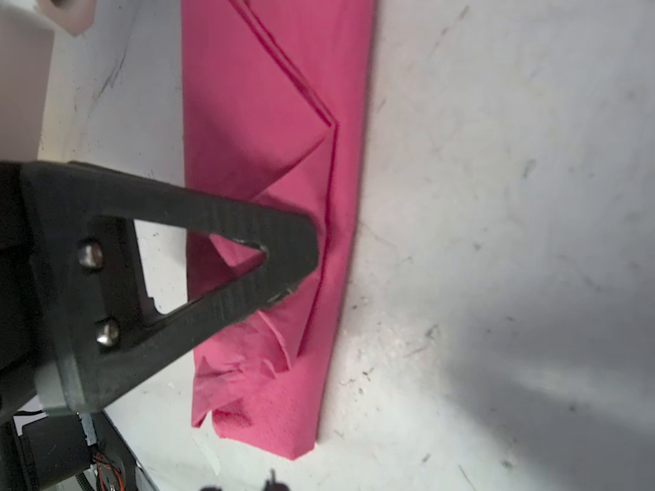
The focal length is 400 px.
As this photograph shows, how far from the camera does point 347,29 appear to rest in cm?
10.9

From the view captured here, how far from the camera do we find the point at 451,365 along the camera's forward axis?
0.365ft

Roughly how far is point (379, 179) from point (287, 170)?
0.03 meters

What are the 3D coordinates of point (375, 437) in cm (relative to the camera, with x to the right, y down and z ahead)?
(1.4, 5.8, 13.0)

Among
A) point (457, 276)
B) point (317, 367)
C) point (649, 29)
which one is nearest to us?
point (649, 29)

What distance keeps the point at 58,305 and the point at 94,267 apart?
13 mm

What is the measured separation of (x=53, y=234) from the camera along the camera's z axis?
0.09 m

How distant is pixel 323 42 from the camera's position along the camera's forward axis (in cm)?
11.3

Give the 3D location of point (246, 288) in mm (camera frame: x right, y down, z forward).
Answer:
(-23, 12, 111)

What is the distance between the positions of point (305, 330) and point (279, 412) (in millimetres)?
30

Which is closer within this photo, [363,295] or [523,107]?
[523,107]

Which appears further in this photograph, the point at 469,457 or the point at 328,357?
the point at 328,357

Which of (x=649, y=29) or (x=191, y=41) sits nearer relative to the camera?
(x=649, y=29)

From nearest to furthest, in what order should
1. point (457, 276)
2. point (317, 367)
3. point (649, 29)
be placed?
1. point (649, 29)
2. point (457, 276)
3. point (317, 367)

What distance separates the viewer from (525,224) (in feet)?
0.32

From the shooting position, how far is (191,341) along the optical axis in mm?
108

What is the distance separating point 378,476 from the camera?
0.13 metres

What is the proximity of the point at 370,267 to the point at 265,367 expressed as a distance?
0.04 metres

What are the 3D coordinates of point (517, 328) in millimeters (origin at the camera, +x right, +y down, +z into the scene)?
(41, 18, 100)

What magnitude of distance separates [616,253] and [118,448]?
36.5 centimetres

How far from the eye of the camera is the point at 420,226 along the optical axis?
111mm

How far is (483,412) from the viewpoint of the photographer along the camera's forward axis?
0.11m

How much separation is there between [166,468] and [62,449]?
0.517 ft
